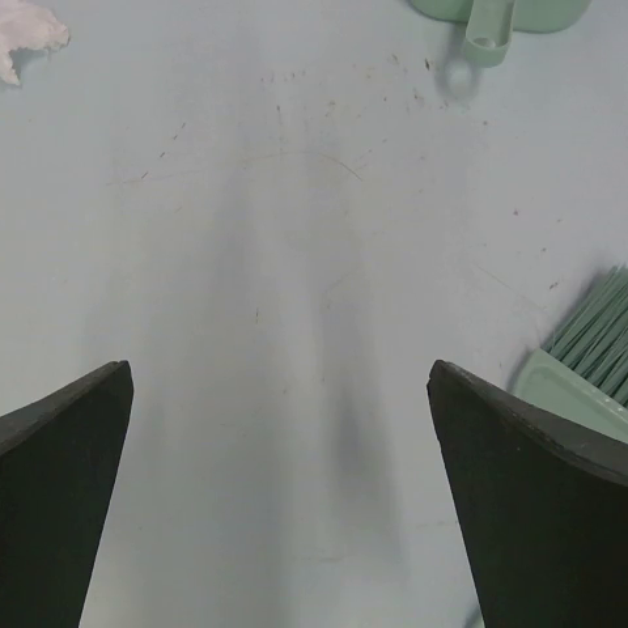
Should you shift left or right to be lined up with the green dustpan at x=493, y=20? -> Right
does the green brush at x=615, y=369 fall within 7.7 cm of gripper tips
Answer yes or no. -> No
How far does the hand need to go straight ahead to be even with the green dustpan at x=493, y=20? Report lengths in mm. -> 260 mm
